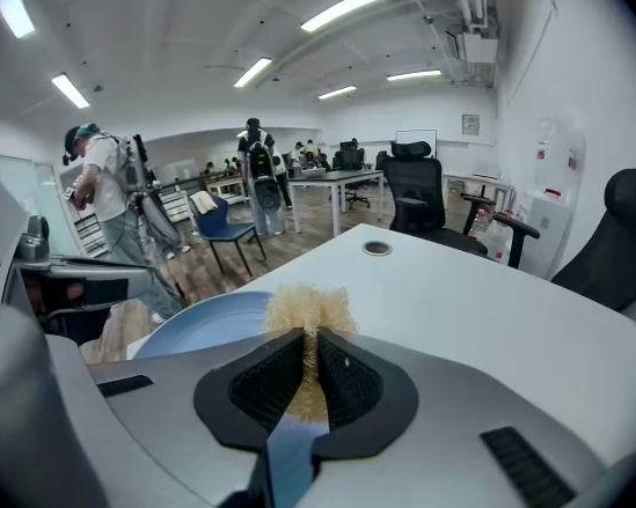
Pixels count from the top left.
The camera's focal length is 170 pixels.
[INFO] the sponge at 306,309 → the plate at 204,322 length: 0.19 m
[INFO] the sponge at 306,309 camera distance: 0.11 m
[INFO] the spot at 453,129 to the spot at 297,210 straight line: 4.58 m
[INFO] the plate at 204,322 camera range: 0.21 m
[INFO] depth to the spot at 428,116: 3.40 m
